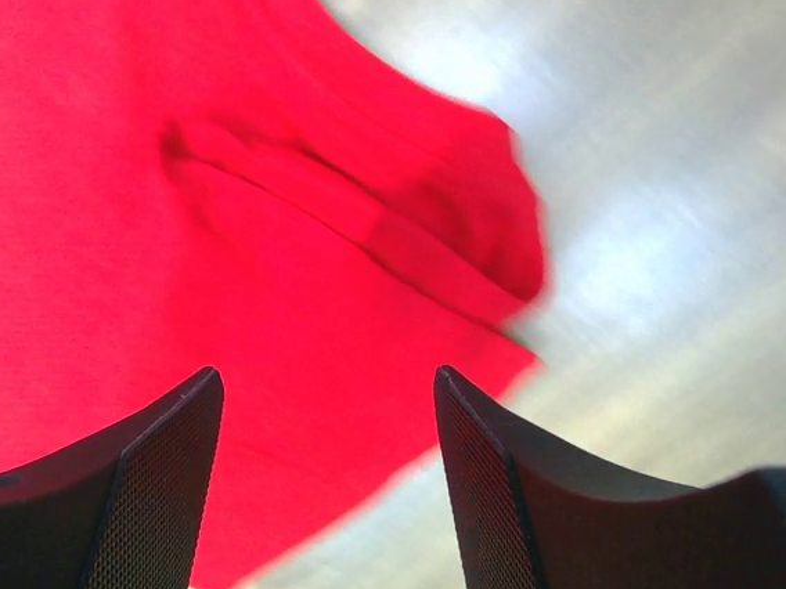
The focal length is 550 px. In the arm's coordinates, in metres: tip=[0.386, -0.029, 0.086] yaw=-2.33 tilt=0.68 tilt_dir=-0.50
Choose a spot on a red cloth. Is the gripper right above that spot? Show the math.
Red cloth: pixel (166, 177)
Going straight down, the gripper lands at: (367, 319)
Error right in the picture ≈ -0.082 m
Error up in the picture ≈ 0.056 m
Picture right, in the arm's axes = (cos(yaw), sin(yaw)) = (cos(-2.33), sin(-2.33)) = (-0.688, -0.725)
Picture up, in the arm's axes = (-sin(yaw), cos(yaw)) = (0.725, -0.688)
Move = error right × picture right + error up × picture up = -0.082 × (-0.688, -0.725) + 0.056 × (0.725, -0.688) = (0.097, 0.021) m
New position = tip + move = (0.386, -0.029) + (0.097, 0.021) = (0.483, -0.008) m
Distance to move = √(0.097² + 0.021²) = 0.099 m
Lined up (within 0.02 m)? 0.099 ≥ 0.02, so no
